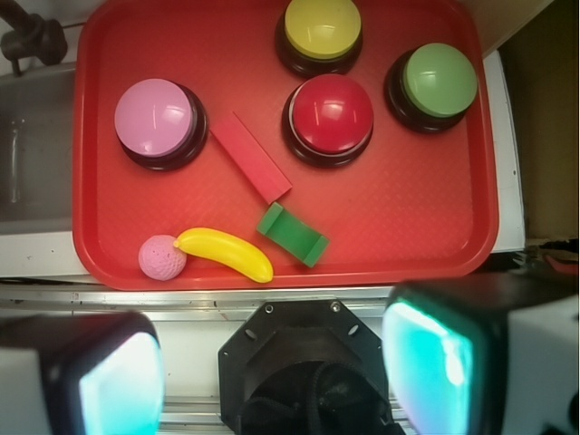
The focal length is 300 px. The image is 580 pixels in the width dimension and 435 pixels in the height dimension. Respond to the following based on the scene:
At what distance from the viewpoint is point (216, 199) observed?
0.937 feet

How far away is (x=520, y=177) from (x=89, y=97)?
44.4 cm

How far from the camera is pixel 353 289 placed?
0.28 m

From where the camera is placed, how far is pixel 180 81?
11.37 inches

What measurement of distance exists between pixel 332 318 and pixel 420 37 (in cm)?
29.6

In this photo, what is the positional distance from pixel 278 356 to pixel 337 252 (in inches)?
4.43

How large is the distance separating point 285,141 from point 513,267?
0.27 m

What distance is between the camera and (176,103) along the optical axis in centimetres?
25.7

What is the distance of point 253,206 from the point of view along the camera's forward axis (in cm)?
28.6

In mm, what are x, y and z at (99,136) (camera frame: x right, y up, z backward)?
(-174, 84, -286)

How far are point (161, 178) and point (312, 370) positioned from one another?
21.3cm

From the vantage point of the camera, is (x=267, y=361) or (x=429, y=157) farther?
(x=429, y=157)

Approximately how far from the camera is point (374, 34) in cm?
29.3

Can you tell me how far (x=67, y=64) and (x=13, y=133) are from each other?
92mm

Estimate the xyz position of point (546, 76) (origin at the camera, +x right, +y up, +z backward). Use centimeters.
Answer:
(27.2, 14.6, -26.6)

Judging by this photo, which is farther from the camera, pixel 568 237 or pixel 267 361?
pixel 568 237

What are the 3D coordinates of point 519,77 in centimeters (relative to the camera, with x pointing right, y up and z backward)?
(26.0, 15.4, -29.0)

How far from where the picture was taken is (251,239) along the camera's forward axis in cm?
28.5

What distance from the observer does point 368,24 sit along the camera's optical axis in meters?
0.29

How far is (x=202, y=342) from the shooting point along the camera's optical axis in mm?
279

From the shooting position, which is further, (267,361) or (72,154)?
(72,154)
